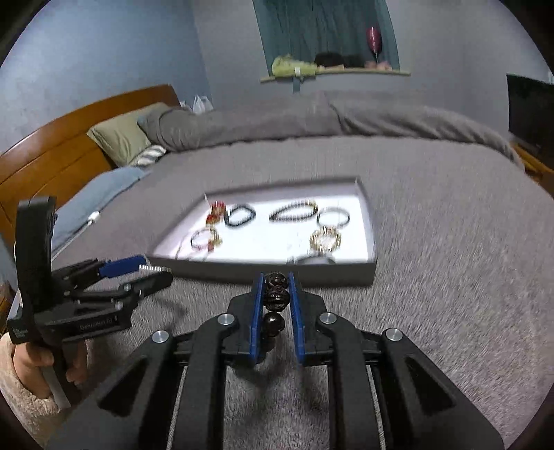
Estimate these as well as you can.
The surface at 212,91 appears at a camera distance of 83.2 in.
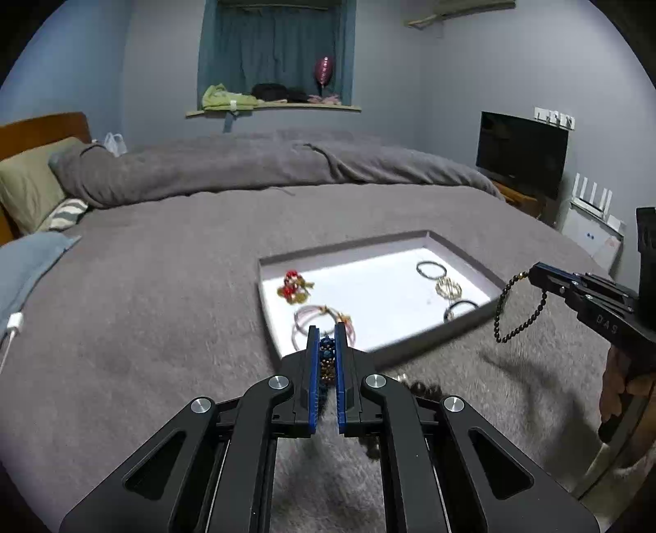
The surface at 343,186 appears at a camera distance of 29.8 in.
